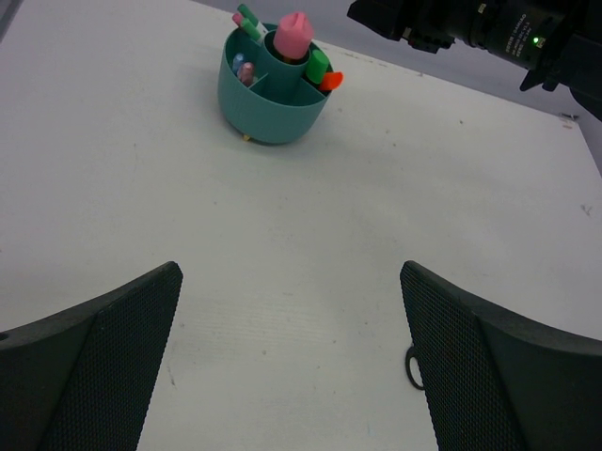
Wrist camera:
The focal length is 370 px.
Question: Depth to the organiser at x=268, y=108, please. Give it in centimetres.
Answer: 44.6 centimetres

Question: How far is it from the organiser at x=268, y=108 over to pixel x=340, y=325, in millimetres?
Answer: 279 millimetres

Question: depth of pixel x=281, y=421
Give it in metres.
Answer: 0.380 metres

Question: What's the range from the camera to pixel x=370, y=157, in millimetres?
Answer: 585 millimetres

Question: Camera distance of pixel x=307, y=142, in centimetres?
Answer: 55.4 centimetres

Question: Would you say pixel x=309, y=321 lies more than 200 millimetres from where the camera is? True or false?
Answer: true

